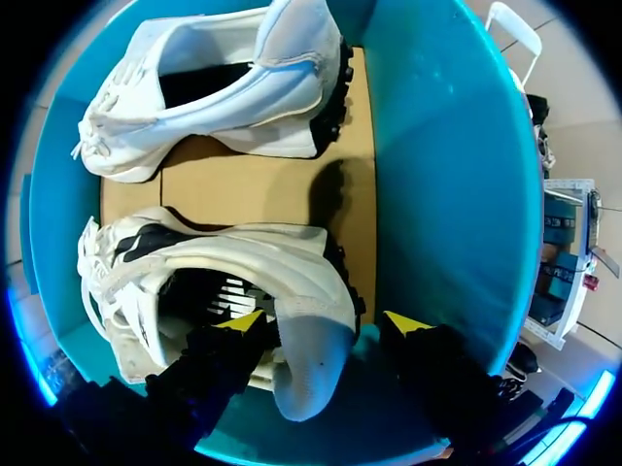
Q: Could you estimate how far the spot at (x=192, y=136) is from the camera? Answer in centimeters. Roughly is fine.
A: Around 15 cm.
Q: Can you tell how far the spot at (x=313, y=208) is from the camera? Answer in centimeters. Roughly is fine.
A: 16 cm.
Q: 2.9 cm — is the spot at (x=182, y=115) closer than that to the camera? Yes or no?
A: No
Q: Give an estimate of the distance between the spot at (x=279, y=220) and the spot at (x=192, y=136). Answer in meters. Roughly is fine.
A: Around 0.12 m, point to point.
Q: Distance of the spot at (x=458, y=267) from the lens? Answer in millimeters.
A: It's 68 mm away.
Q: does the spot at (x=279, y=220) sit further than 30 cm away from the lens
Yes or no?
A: No
